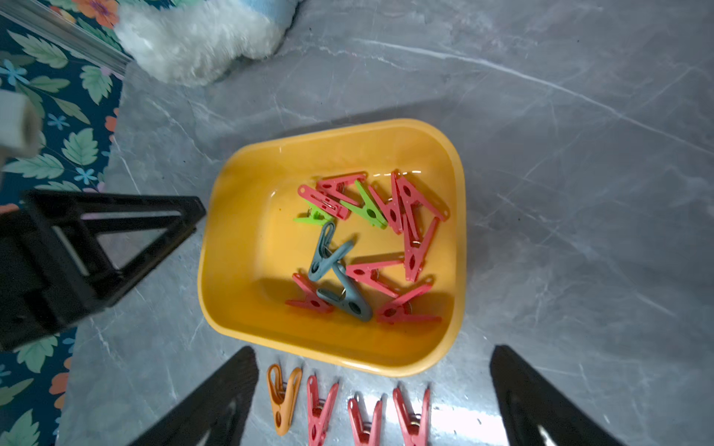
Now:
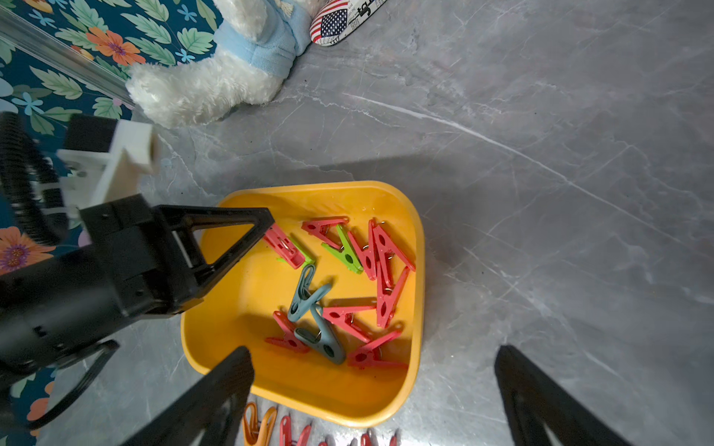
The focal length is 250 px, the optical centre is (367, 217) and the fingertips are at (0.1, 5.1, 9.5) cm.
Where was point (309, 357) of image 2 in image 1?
[334, 316]
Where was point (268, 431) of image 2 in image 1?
[294, 391]
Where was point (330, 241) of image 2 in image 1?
[348, 198]
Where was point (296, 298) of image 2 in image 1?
[317, 257]
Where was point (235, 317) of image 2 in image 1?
[251, 282]
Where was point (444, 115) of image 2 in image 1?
[471, 52]
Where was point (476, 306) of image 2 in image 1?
[513, 254]
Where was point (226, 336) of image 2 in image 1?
[244, 300]
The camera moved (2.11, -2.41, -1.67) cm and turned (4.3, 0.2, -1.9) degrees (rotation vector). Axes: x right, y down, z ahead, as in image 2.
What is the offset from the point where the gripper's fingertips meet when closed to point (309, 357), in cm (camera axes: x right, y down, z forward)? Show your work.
Same point in image 1: (334, 316)
Lens distortion: small, but non-square pixels can throw off triangulation
Depth ≈ 24.7 cm
Right of the camera ≈ -5.7 cm
Down from the camera ≈ 12.9 cm
Offset = (right, down, depth) - fingertips = (-5.7, 12.9, 24.7) - (0.1, 5.1, 9.5) = (-5.8, 7.8, 15.2) cm
Between the fingers? no
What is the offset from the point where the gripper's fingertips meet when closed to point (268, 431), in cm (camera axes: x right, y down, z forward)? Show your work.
Same point in image 1: (294, 391)
Lens distortion: small, but non-square pixels can throw off triangulation
Depth ≈ 25.3 cm
Right of the camera ≈ -10.1 cm
Down from the camera ≈ 20.3 cm
Offset = (right, down, depth) - fingertips = (-10.1, 20.3, 25.3) - (0.1, 5.1, 9.5) = (-10.2, 15.2, 15.8) cm
Between the fingers? no
